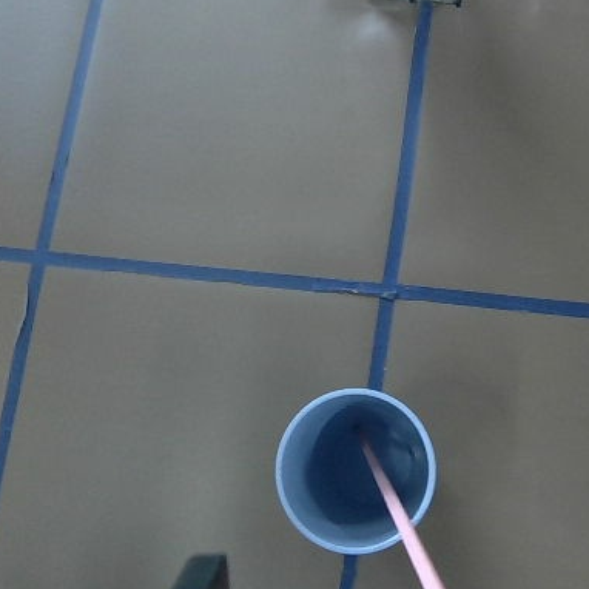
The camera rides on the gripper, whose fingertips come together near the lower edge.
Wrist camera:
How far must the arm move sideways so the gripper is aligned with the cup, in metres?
left 0.046

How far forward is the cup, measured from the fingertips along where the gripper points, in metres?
0.258

